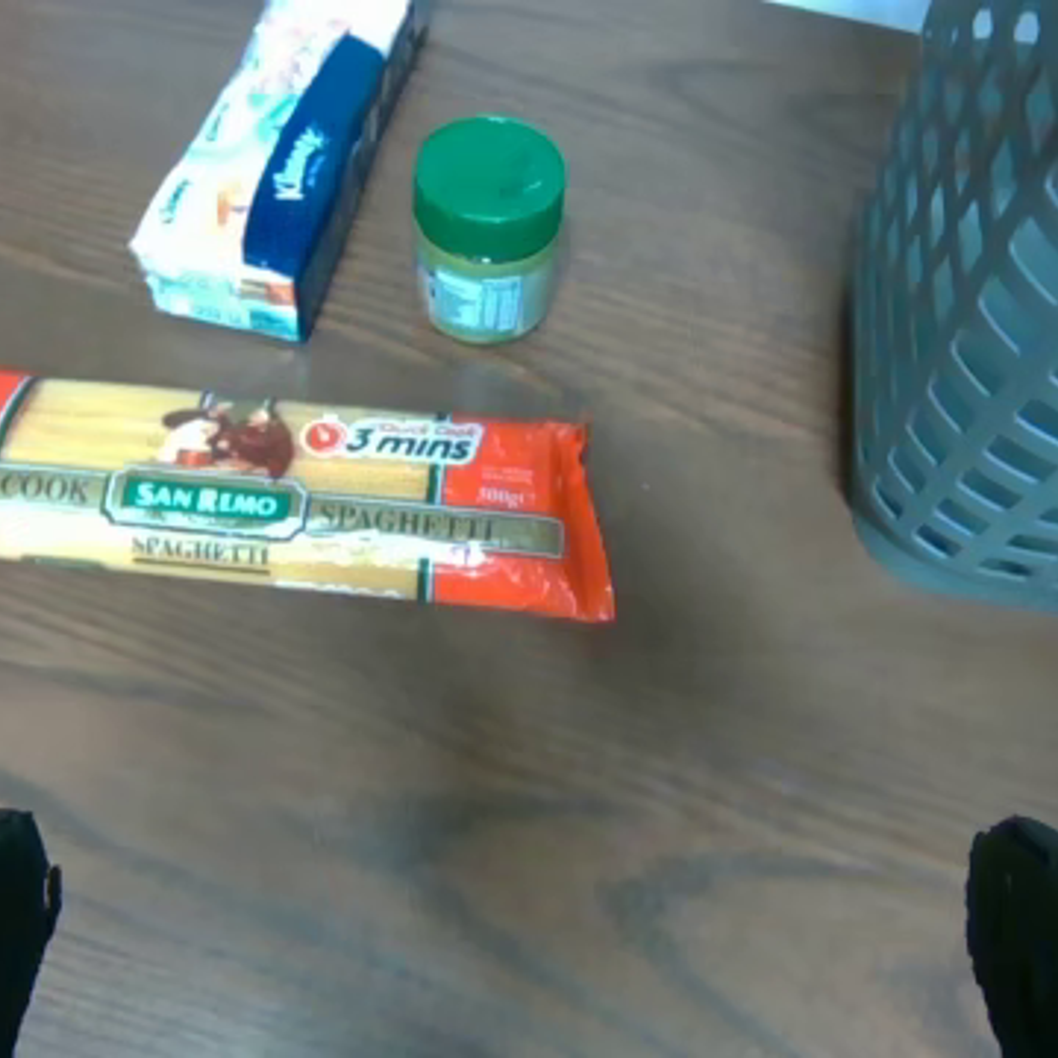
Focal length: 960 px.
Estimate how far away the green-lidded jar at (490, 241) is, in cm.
42.1
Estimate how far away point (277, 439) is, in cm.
39.8
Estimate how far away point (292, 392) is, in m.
0.446
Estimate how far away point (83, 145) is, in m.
0.515
